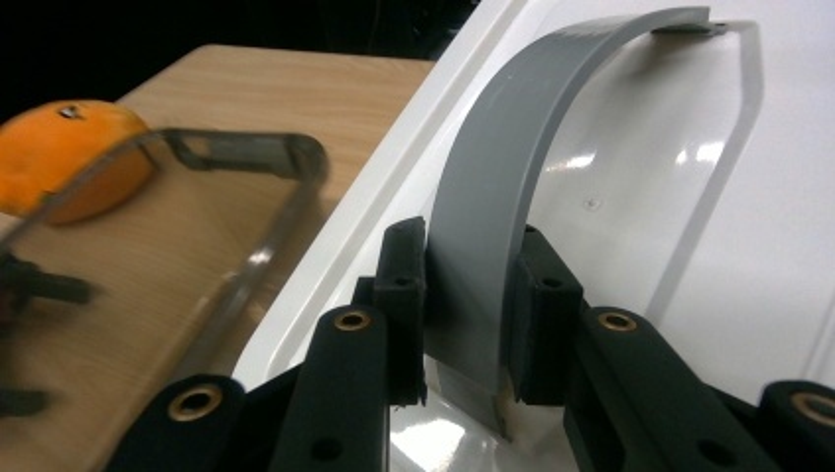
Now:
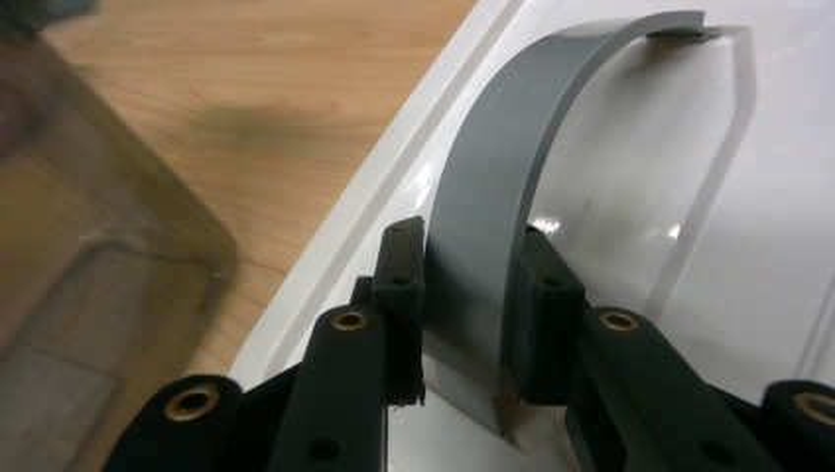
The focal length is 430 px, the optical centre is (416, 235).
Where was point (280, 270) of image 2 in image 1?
hidden
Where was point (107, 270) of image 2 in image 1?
[245, 299]
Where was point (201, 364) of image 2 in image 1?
hidden
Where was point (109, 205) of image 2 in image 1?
[235, 255]
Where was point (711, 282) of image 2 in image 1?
hidden
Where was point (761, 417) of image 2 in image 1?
on the gripper
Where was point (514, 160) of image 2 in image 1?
moved
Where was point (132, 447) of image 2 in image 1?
on the gripper
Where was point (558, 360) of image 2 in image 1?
on the gripper
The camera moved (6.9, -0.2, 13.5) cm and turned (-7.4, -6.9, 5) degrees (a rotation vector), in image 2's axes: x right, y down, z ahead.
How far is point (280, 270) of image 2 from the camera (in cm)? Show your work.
Same point in image 1: hidden, so can't triangulate
Estimated depth ≈ 17.9 cm
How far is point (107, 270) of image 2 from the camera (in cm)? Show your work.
Same point in image 1: (245, 299)
Lens distortion: small
Corrected for the turn = (245, 299) rotated by (7.4, 6.9, -5) degrees = (308, 253)
Disparity in x = 308 − 107 = 201 px
Pixels from centre = 308 − 416 = -108 px
Depth = (focal length × move right − pixels from centre × move ahead) ÷ disparity = (430 × 6.9 − (-108) × 13.5) ÷ 201 = (2967 − (-1458)) ÷ 201 = 4425 ÷ 201 = 22.0 cm
